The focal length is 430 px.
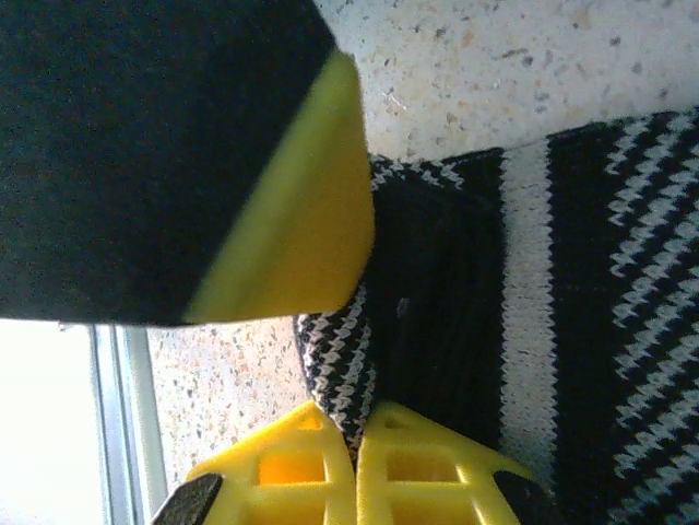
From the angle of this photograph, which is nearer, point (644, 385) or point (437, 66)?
point (644, 385)

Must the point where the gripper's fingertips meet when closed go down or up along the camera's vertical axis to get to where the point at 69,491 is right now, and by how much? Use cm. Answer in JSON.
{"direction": "down", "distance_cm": 10.7}

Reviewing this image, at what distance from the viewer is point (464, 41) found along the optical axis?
0.10 meters

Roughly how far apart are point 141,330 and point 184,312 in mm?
191

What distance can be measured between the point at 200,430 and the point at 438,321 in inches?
4.87

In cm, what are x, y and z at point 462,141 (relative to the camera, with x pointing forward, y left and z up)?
(9.9, -2.6, 2.9)

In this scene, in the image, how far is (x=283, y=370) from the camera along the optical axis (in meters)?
0.14

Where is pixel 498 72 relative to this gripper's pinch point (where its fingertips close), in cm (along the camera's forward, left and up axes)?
(0.1, -3.1, 7.8)

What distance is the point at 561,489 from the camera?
3.08 inches

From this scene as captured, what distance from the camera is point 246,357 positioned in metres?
0.15

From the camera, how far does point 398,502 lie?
58 mm

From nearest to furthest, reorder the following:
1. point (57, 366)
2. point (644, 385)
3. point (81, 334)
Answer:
point (644, 385) → point (81, 334) → point (57, 366)

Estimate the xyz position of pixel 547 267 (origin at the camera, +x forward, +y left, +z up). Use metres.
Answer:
(0.080, -0.037, 0.000)

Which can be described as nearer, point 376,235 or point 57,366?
point 376,235

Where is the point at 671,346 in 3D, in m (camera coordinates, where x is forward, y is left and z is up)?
(0.069, -0.052, -0.013)

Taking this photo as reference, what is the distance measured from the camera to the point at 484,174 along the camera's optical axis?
0.09m

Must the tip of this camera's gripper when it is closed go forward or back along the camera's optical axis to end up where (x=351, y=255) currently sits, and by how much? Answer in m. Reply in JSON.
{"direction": "back", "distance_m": 0.024}

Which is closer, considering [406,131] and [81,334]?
[406,131]

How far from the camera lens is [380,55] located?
117mm

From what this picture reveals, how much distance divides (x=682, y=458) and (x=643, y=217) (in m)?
0.04

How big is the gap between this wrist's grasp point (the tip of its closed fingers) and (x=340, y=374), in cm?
1.9

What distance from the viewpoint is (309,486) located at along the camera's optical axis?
2.37 inches

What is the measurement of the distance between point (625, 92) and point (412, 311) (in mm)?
57

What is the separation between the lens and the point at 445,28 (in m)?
0.10

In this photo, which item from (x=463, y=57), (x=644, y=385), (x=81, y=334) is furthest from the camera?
(x=81, y=334)

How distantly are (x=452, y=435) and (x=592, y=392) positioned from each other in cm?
2.6
